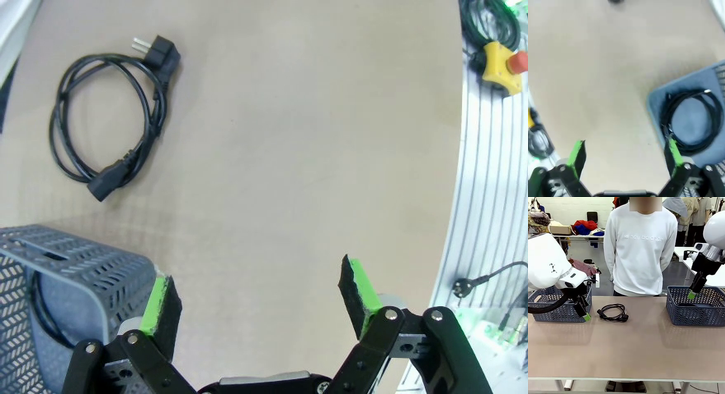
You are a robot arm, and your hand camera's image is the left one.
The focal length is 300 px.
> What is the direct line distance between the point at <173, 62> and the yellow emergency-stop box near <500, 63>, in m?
roughly 0.516 metres
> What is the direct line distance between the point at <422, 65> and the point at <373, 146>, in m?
roughly 0.118 metres
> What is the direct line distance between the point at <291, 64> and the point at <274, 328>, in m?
roughly 0.282 metres
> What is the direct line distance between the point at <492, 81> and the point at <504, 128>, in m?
roughly 0.096 metres
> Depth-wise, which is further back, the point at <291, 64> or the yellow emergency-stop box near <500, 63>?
It would be the yellow emergency-stop box near <500, 63>.
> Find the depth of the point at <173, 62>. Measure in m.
Maybe 0.271 metres.
